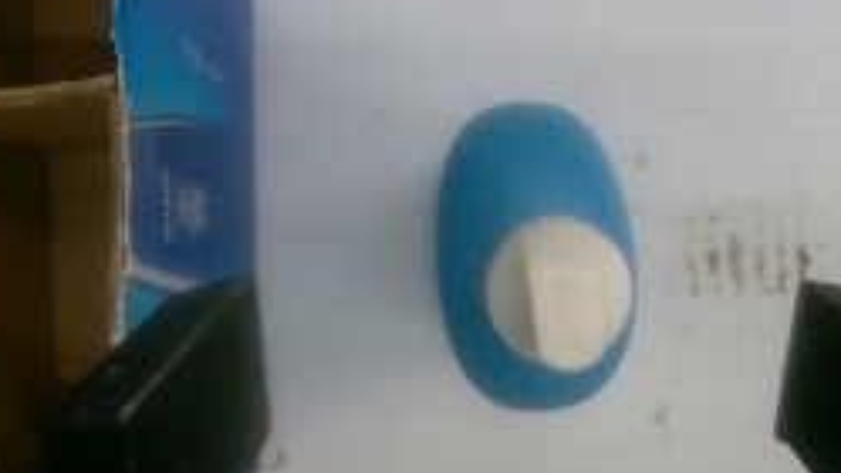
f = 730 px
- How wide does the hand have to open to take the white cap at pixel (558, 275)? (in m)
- 0.032 m.
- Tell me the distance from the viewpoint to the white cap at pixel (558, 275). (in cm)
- 15.8 cm.
